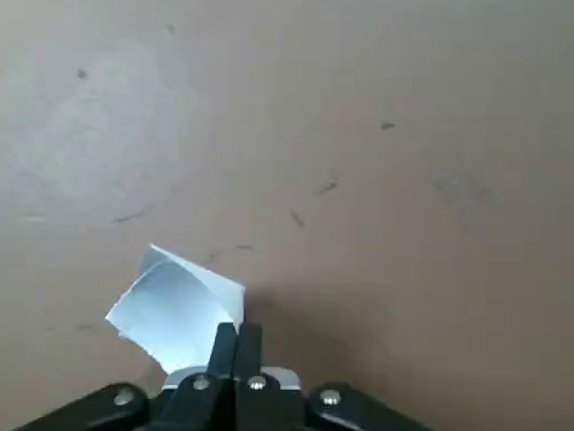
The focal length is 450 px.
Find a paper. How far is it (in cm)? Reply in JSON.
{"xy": [171, 310], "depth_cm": 17.7}
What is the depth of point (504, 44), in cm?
18.1
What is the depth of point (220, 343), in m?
0.13
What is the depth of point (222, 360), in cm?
12.2
